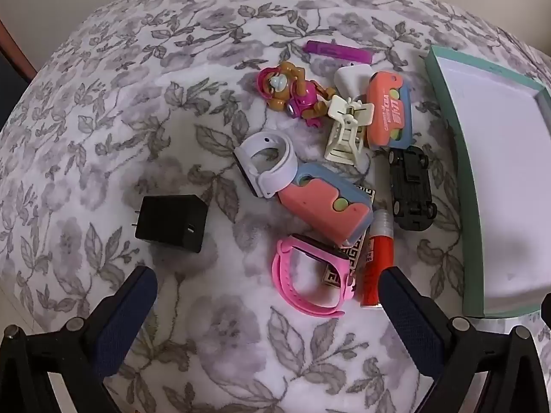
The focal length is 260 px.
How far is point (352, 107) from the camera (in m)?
0.191
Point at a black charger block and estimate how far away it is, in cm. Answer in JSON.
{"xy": [168, 219], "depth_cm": 19.1}
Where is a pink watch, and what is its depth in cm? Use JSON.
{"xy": [317, 250], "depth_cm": 16.6}
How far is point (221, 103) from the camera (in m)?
0.263
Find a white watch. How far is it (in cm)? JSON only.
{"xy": [265, 182], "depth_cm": 18.8}
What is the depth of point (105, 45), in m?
0.377
